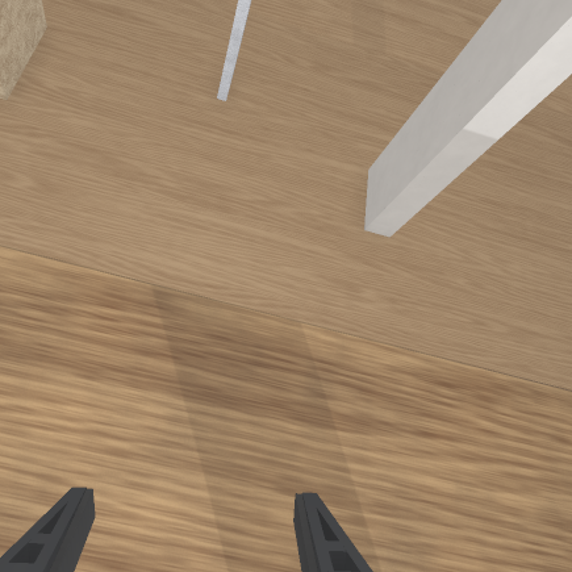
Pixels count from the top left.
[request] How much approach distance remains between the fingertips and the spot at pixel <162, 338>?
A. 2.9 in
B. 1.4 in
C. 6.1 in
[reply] C.
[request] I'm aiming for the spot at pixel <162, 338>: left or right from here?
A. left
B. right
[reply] A.
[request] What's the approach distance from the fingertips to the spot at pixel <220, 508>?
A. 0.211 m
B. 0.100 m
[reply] B.
